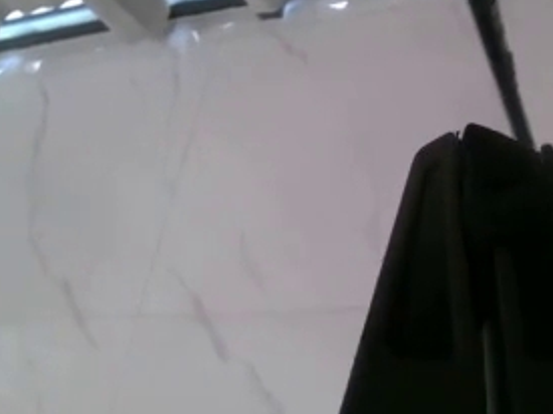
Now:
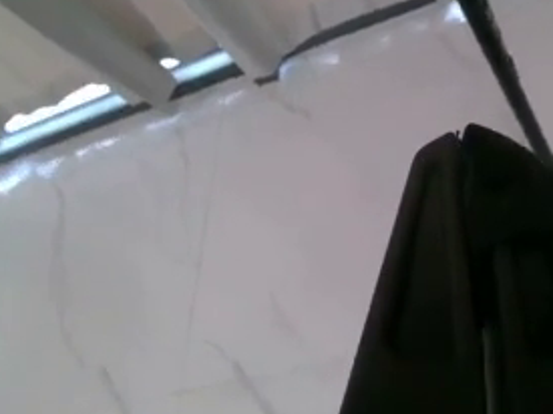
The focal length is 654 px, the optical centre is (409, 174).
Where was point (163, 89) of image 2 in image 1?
[157, 13]
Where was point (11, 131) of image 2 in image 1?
[6, 23]
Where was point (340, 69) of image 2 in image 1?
[346, 16]
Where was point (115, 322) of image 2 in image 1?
[84, 235]
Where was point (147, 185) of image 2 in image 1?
[134, 103]
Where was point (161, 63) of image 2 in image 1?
out of view
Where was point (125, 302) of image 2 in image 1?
[96, 217]
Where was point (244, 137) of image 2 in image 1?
[238, 71]
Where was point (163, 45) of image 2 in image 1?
out of view
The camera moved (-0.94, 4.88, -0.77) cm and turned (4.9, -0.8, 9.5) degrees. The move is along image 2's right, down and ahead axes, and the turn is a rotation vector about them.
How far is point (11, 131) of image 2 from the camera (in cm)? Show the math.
Match in image 1: (6, 23)
Lens distortion: too large to triangulate
Estimated depth ≈ 195.0 cm
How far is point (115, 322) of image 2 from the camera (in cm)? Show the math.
Match in image 1: (84, 235)
Lens distortion: small
Corrected for the turn = (84, 235) rotated by (-4.9, 0.8, -9.5) degrees = (110, 344)
Shift in y = 344 - 322 = 22 px
Pixels from centre = 344 - 174 = 170 px
Depth = (focal length · move down - pixels from centre · move ahead) / shift = (654 · 4.88 - 170 · (-0.77)) / 22 = (3191.52 - (-130.9)) / 22 = 3322.42 / 22 = 151.0 cm
